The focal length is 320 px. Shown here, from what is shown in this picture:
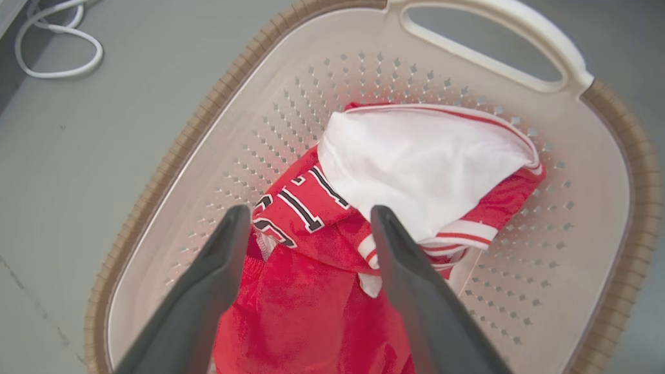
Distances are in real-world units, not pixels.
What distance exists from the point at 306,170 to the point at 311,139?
33 mm

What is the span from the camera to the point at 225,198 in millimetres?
238

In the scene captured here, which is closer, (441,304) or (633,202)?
(441,304)

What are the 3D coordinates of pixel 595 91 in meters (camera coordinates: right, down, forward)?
(0.131, -0.047, 0.157)

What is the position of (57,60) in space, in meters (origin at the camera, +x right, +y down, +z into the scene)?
(-0.371, -0.171, 0.398)

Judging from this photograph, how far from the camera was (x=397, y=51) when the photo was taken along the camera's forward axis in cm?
21.5

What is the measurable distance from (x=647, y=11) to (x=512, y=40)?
0.134 metres

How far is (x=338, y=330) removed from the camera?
219 mm

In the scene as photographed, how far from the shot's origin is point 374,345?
222mm

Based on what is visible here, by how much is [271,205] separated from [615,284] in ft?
0.662

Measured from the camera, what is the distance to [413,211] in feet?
0.729

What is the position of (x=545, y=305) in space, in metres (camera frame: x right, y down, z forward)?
(0.120, 0.067, 0.177)

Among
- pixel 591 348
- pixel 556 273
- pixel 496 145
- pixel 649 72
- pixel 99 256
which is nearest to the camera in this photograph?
pixel 591 348

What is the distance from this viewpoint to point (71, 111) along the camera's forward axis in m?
0.381

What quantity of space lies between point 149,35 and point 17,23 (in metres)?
0.211

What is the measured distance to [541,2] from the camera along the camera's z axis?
1.070 ft

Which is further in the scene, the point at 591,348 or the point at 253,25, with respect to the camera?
the point at 253,25

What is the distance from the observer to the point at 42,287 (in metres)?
0.344

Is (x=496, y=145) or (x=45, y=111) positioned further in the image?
(x=45, y=111)

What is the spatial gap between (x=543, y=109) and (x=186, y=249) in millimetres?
250

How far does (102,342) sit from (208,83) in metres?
0.286

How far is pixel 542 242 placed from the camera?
20.5cm

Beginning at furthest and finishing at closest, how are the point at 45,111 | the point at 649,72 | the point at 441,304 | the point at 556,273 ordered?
the point at 45,111 > the point at 649,72 > the point at 556,273 > the point at 441,304
